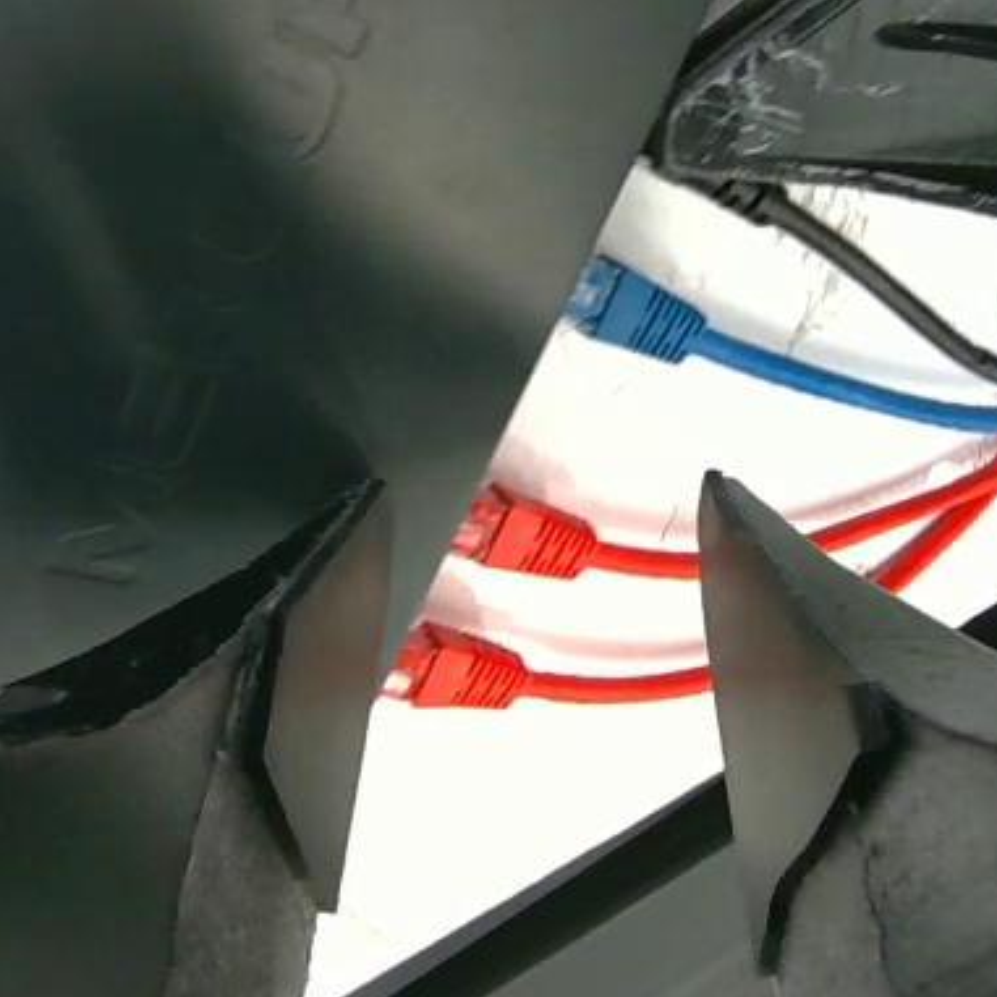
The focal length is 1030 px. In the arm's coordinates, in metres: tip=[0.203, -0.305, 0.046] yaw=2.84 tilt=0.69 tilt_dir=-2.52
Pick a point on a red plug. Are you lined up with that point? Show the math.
Red plug: at (514, 532)
Where the gripper would land, going straight down: (502, 473)
Error right in the image ≈ 0.006 m
Error up in the image ≈ -0.017 m
Image right, in the arm's axes = (cos(yaw), sin(yaw)) = (cos(2.84), sin(2.84)) = (-0.955, 0.297)
Image up, in the arm's axes = (-sin(yaw), cos(yaw)) = (-0.297, -0.955)
Move = error right × image right + error up × image up = 0.006 × (-0.955, 0.297) + (-0.017) × (-0.297, -0.955) = (-0.001, 0.018) m
New position = tip + move = (0.203, -0.305) + (-0.001, 0.018) = (0.202, -0.287) m
Length of the move = √((-0.001)² + 0.018²) = 0.018 m
Lined up (within 0.02 m)? 0.018 < 0.02, so yes
